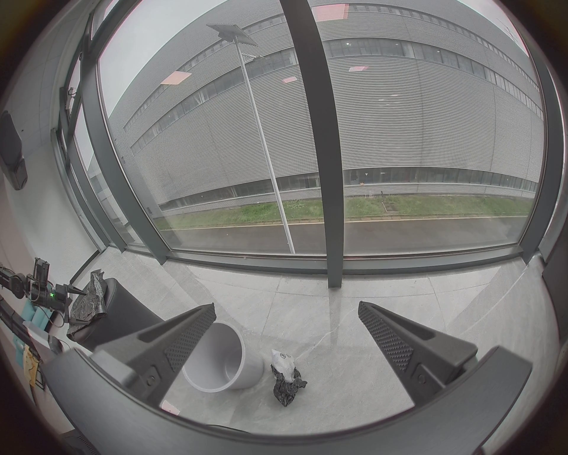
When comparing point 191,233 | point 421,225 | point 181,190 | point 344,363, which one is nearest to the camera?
point 344,363

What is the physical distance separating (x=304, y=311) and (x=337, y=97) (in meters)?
0.84

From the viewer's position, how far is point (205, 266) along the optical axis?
103.5 cm

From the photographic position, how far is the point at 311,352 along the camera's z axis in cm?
48.6

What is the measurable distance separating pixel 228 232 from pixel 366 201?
0.77 metres

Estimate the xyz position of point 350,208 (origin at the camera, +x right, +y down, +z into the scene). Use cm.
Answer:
(29.1, -8.7, 63.0)

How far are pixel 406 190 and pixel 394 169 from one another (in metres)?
0.12

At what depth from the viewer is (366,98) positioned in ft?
1.21

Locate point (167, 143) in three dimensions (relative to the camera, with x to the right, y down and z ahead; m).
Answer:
(-0.608, -0.441, 0.613)

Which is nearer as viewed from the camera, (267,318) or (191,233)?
(267,318)

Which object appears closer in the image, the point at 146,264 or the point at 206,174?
the point at 206,174

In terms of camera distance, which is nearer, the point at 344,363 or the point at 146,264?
the point at 344,363

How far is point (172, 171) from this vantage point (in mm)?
715

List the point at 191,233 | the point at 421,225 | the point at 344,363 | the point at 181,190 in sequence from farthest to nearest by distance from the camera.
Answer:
the point at 191,233 → the point at 181,190 → the point at 421,225 → the point at 344,363

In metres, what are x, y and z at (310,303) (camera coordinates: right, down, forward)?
(0.124, 0.348, 0.661)

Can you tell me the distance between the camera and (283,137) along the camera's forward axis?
1.678ft

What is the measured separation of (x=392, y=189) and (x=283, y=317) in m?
0.72

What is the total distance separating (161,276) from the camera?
1038 millimetres

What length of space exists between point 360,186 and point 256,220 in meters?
0.52

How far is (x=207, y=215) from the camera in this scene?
0.86m

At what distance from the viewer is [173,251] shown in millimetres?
1224

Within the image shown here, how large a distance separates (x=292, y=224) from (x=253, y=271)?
396mm

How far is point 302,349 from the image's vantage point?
0.50m
